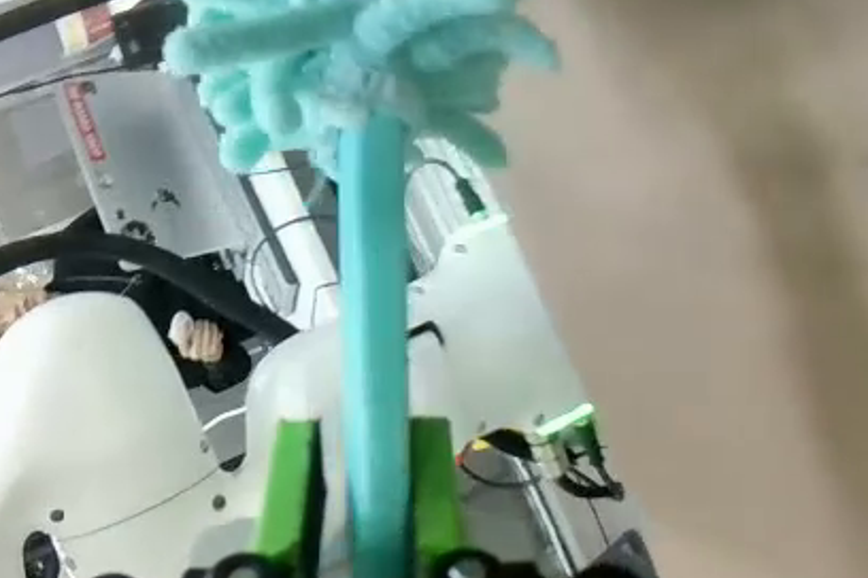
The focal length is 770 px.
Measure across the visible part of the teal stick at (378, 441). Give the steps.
Real size ≈ 1.1 cm
Edge pixels: (343, 442), (409, 441)
Size in the image = √((409 - 343)² + (442 - 441)²) = 66 px
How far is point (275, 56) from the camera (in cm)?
11.0
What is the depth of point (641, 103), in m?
0.216
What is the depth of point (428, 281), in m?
0.475
